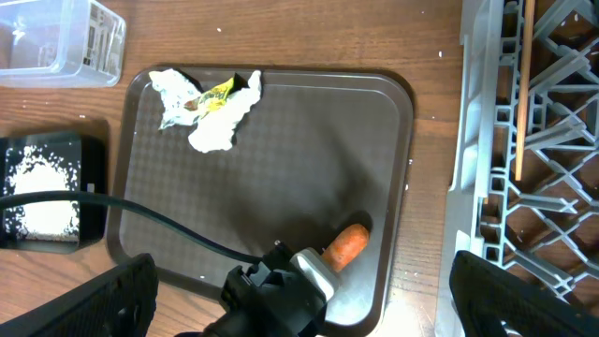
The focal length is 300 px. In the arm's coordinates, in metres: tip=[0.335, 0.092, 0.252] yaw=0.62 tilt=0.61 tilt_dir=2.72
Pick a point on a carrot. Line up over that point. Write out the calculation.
Carrot: pixel (350, 242)
Spot straight below the gripper: (375, 217)
Gap right in the picture ≈ -0.022 m
Gap up in the picture ≈ -0.025 m
Picture right, in the arm's axes = (cos(yaw), sin(yaw)) = (cos(0.62), sin(0.62)) = (0.814, 0.581)
Picture up, in the arm's axes = (-sin(yaw), cos(yaw)) = (-0.581, 0.814)
Move = gap right × picture right + gap up × picture up = -0.022 × (0.814, 0.581) + (-0.025) × (-0.581, 0.814) = (-0.003, -0.033) m
Target = tip + move = (0.335, 0.092) + (-0.003, -0.033) = (0.332, 0.059) m
Distance to move = √((-0.003)² + (-0.033)²) = 0.033 m
Lined up before moving (within 0.02 m)? 0.033 ≥ 0.02, so no
